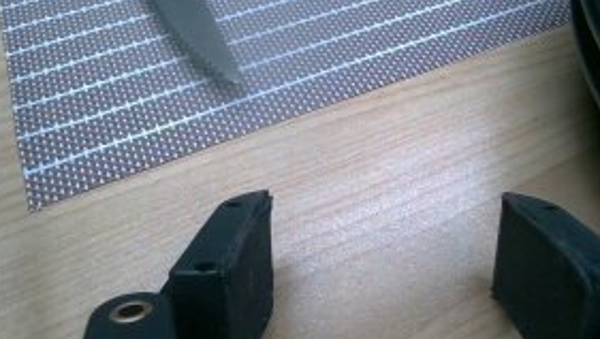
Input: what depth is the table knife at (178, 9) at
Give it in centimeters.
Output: About 16.2 centimeters.
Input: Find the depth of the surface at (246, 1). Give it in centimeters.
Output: About 16.7 centimeters.
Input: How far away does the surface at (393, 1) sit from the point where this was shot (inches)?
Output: About 6.4 inches.
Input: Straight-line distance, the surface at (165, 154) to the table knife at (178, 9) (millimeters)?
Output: About 58 millimeters.
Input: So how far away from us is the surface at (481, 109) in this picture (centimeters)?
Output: About 13.3 centimeters.
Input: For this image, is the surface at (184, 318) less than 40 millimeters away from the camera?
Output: No.
